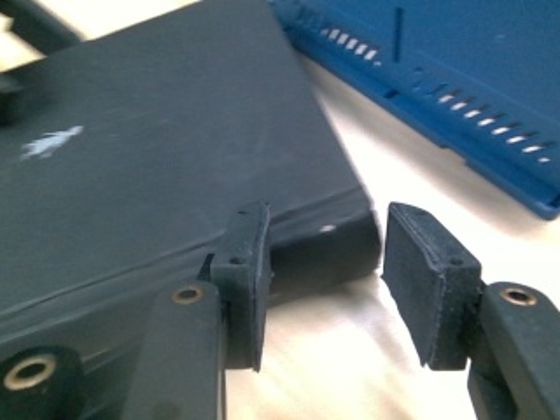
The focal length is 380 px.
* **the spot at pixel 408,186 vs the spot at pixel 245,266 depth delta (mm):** 82
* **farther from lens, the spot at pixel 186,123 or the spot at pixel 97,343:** spot at pixel 186,123
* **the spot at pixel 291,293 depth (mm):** 129
